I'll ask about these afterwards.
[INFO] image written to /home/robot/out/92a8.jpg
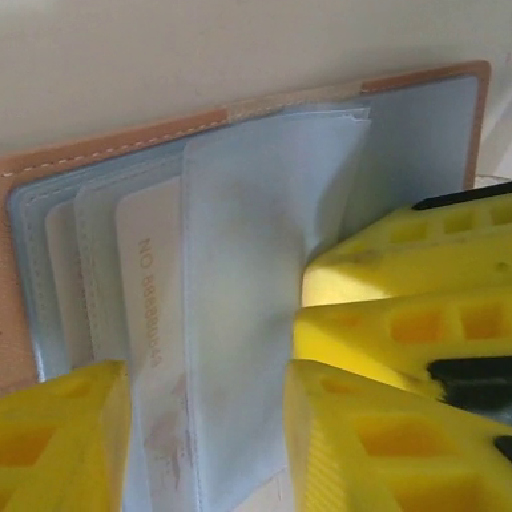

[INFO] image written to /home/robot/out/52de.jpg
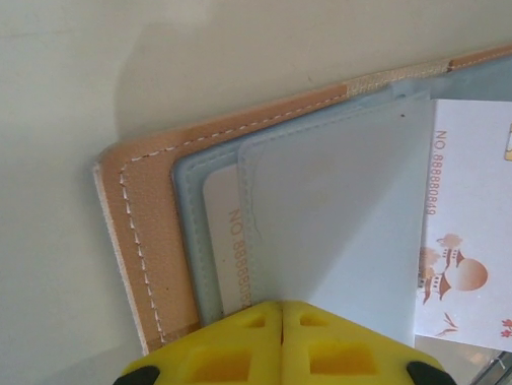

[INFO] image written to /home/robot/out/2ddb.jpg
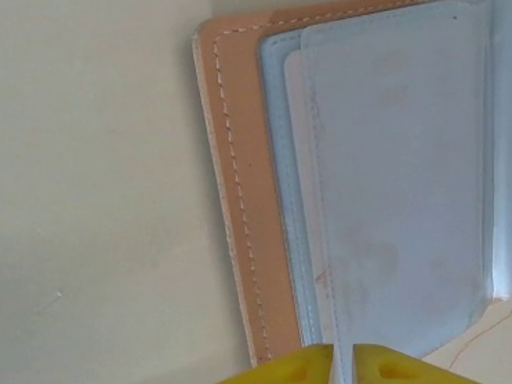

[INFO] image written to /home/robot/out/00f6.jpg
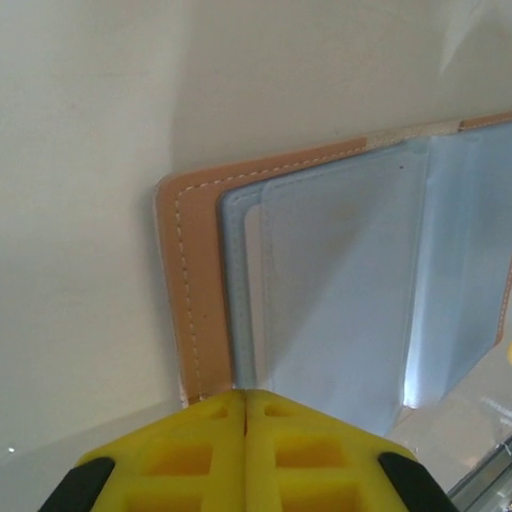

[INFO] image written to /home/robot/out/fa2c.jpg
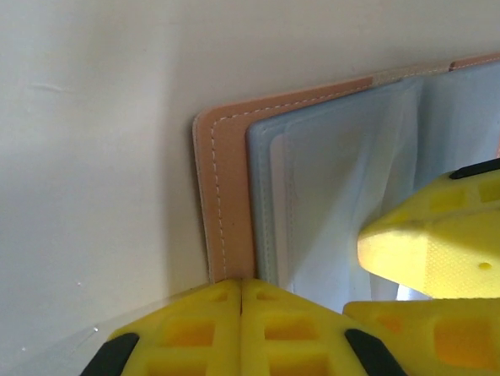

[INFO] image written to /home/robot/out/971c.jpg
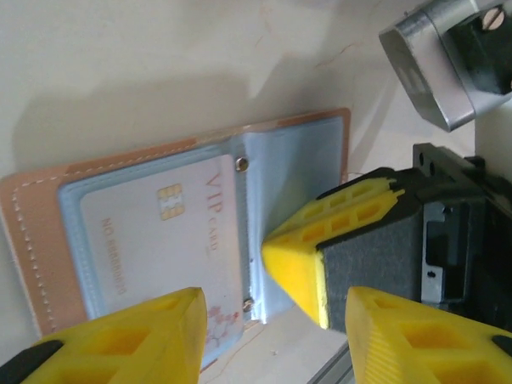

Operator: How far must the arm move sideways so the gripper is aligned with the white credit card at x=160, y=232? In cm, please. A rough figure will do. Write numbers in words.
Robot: four centimetres left
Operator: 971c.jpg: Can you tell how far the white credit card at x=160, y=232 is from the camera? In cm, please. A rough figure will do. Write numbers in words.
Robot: twelve centimetres
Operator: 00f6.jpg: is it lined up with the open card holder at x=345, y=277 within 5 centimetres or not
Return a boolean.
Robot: true
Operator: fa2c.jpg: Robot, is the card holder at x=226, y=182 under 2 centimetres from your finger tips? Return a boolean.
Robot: false
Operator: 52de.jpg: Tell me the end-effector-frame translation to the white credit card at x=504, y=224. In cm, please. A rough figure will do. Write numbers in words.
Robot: seven centimetres right, then one centimetre up, then three centimetres forward
